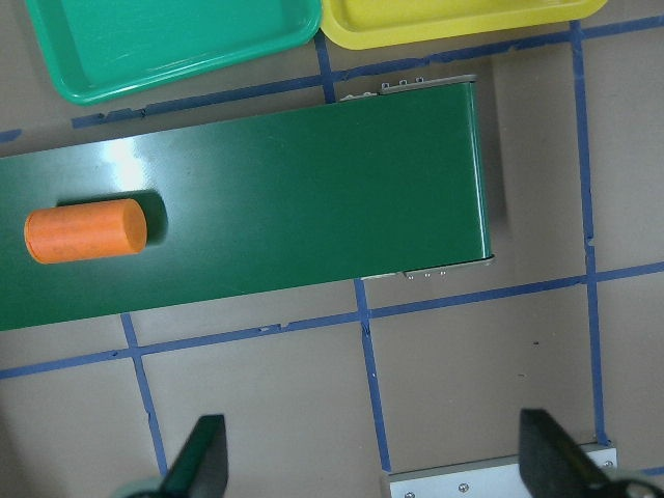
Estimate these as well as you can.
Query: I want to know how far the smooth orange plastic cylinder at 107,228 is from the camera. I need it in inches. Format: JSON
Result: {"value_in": 15.0}
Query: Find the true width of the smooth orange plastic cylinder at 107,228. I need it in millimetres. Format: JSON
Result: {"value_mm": 44}
